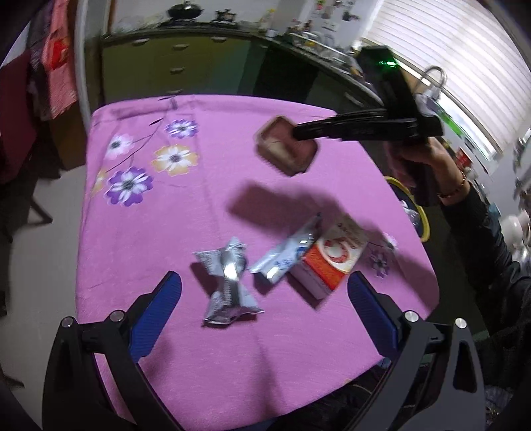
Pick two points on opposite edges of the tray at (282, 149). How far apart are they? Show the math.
Physical size ≈ 7.3 cm
Opposite edges: (261, 128), (310, 166)
Apparent size = √((310 − 261)² + (166 − 128)²) = 62 px
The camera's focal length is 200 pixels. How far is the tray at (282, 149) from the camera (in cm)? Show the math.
Depth = focal length × physical size ÷ apparent size = 200 × 7.3 ÷ 62 = 23.5 cm
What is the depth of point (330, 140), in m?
0.450
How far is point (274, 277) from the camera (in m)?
0.204
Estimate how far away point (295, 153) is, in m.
0.233
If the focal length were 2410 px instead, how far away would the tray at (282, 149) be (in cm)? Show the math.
Depth = focal length × physical size ÷ apparent size = 2410 × 7.3 ÷ 62 = 283.8 cm
